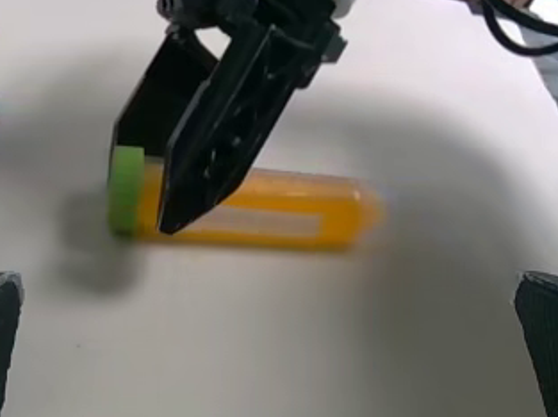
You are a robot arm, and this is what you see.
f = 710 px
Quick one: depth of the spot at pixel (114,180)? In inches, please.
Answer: 11.2in
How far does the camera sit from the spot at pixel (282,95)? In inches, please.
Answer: 10.1in
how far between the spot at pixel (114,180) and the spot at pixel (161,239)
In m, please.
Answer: 0.031m
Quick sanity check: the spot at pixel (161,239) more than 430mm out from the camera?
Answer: No
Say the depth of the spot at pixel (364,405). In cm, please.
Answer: 23.4cm
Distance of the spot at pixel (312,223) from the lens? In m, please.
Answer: 0.302m
